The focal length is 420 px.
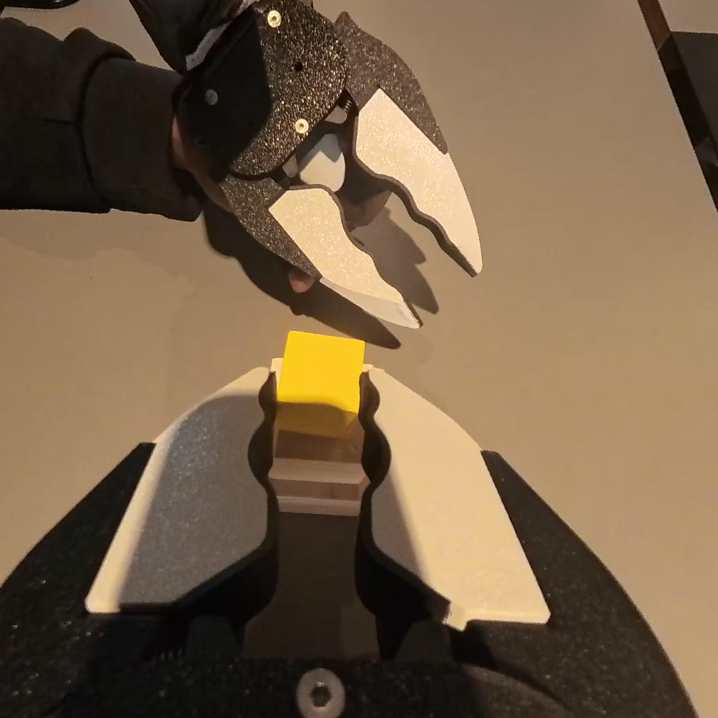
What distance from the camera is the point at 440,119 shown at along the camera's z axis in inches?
14.50

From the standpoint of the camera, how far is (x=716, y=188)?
37.1cm

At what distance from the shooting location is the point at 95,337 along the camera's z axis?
0.247 metres

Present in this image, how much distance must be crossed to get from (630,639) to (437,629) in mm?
26

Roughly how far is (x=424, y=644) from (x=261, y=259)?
0.874 ft

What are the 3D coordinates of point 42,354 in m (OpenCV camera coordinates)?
(-0.192, -0.002, 0.238)

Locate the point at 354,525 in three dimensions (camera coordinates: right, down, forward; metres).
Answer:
(-0.004, 0.090, 0.217)

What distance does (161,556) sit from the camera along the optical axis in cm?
6.2

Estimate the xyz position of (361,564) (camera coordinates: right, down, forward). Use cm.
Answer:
(0.0, 3.6, 7.1)

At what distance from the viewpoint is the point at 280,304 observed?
0.896ft

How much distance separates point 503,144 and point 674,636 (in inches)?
13.35

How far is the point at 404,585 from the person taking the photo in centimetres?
6.4

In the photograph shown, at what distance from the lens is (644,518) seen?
0.783 feet

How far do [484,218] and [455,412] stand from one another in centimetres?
15.2

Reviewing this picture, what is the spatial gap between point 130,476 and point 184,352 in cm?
18.6

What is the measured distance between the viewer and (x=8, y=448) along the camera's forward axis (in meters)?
0.210

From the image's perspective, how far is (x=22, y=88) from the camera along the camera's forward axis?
9.73 inches
